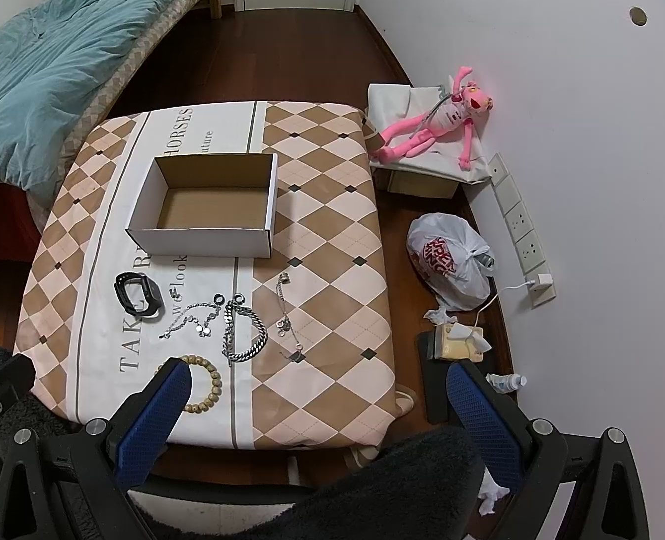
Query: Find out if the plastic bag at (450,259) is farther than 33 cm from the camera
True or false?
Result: True.
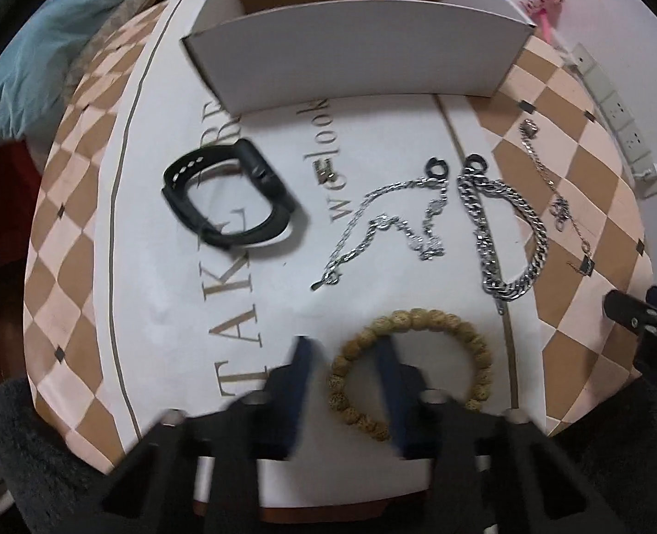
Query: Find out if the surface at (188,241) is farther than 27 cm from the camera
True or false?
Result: False.
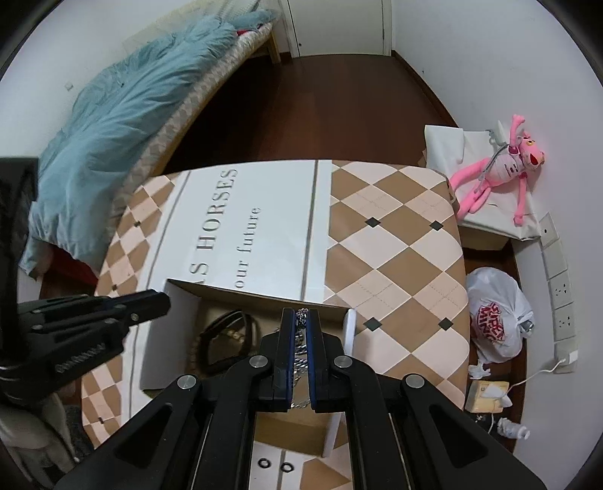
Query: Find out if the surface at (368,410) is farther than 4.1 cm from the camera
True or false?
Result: True.
